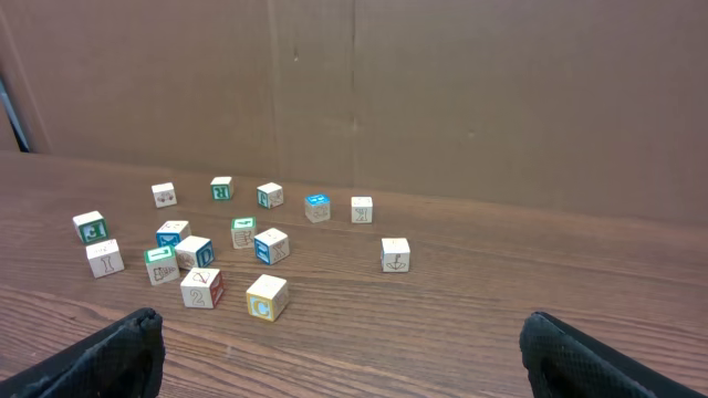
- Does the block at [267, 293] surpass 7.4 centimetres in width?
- No.
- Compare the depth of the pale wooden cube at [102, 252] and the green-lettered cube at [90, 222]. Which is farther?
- Looks like the green-lettered cube.
